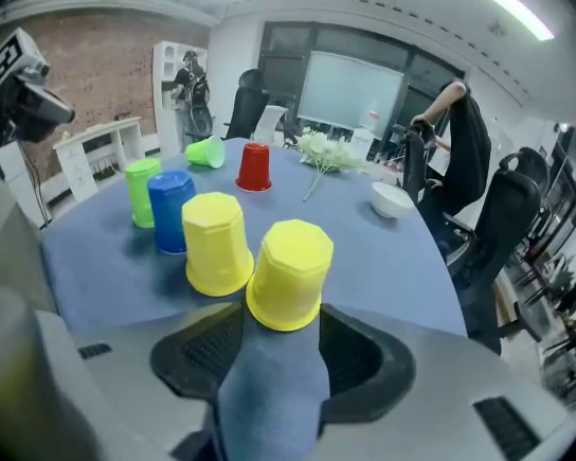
Of the two, the inverted yellow cup seen at (291, 271) and point (135, 227), the one nearest the camera is the inverted yellow cup seen at (291, 271).
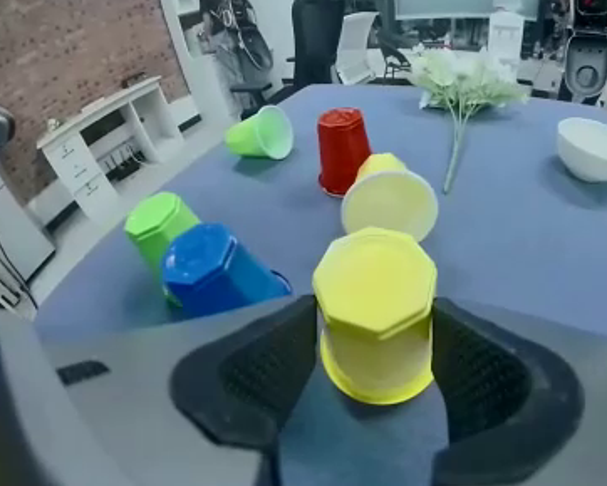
Of the two, the yellow cup seen at (374, 310) and point (151, 126), the one nearest the camera is the yellow cup seen at (374, 310).
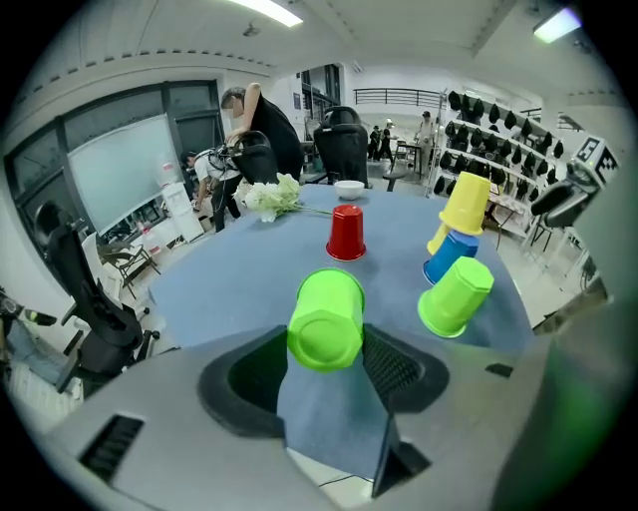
Of the two, the lime green cup seen at (326, 319) and point (441, 151), the one nearest the camera is the lime green cup seen at (326, 319).
